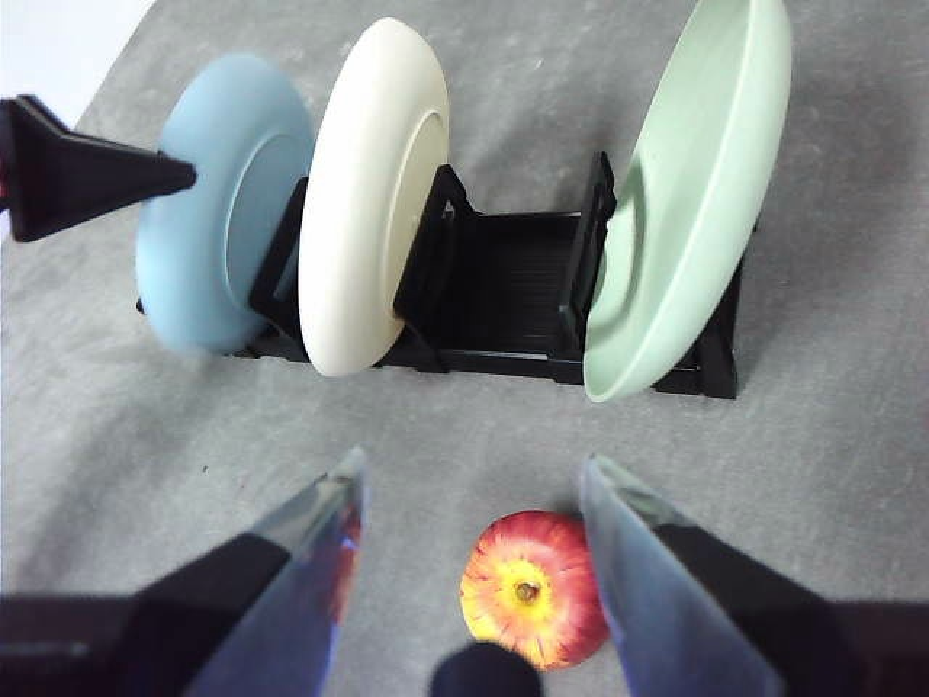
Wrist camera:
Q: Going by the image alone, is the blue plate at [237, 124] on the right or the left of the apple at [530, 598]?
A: left
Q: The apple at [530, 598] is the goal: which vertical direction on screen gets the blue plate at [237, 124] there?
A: down
